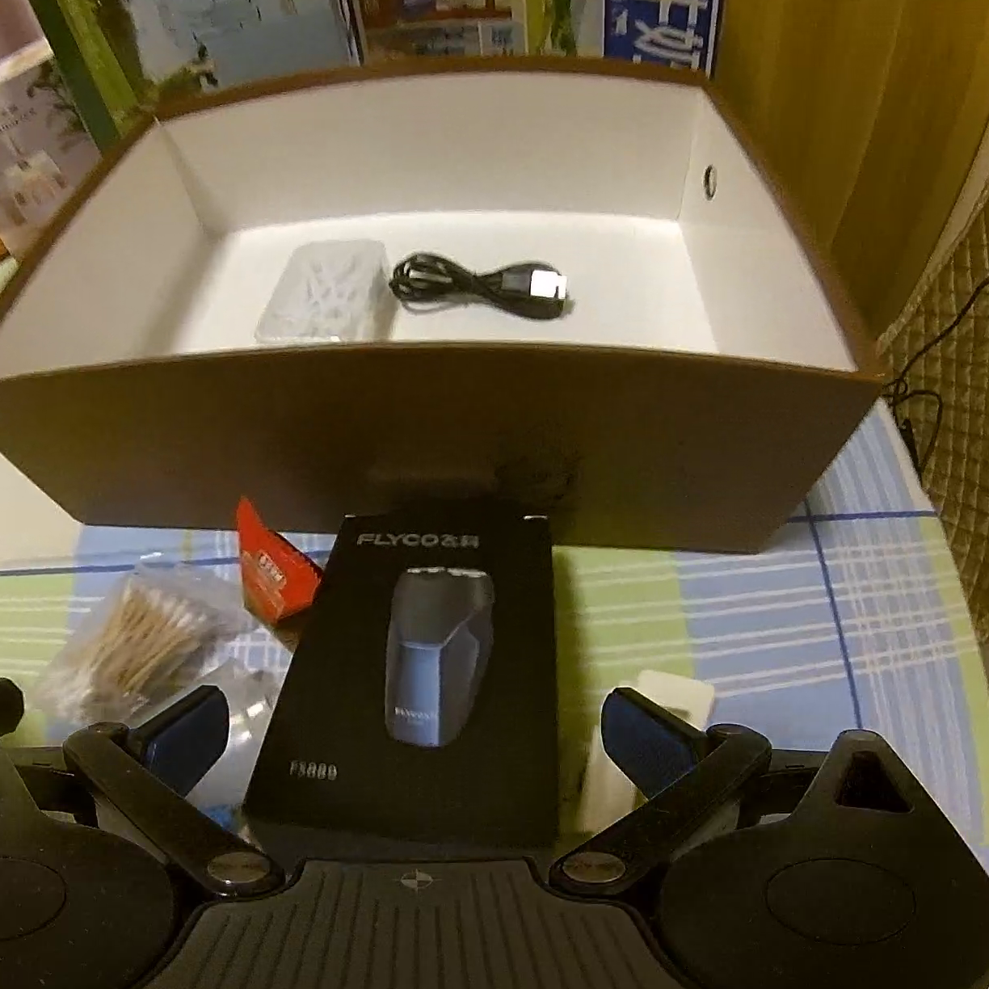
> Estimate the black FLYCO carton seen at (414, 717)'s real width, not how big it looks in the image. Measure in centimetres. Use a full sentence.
For the black FLYCO carton seen at (414, 717), the width is 7.7 centimetres.
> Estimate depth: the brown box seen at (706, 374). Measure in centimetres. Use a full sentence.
The camera is separated from the brown box seen at (706, 374) by 14.6 centimetres.
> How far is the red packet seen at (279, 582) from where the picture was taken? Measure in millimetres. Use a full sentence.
Seen from the camera, the red packet seen at (279, 582) lies at a depth of 204 millimetres.
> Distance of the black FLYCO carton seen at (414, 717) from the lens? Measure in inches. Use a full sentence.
The range from the camera to the black FLYCO carton seen at (414, 717) is 6.1 inches.
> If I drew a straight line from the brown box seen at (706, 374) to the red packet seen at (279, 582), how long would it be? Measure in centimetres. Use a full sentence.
As the crow flies, the brown box seen at (706, 374) to the red packet seen at (279, 582) is 15.1 centimetres.
